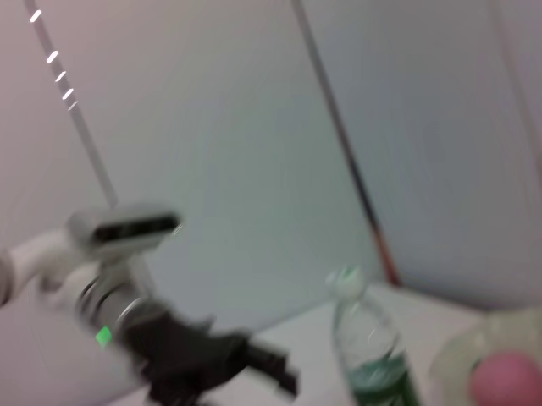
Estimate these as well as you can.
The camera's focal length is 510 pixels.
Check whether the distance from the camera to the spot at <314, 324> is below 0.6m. No
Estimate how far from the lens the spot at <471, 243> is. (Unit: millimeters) 709mm
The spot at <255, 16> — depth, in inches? 34.1in
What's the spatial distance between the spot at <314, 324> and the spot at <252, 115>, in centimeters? 36.3cm
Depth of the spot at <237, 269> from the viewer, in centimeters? 86.9cm
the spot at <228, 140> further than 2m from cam No
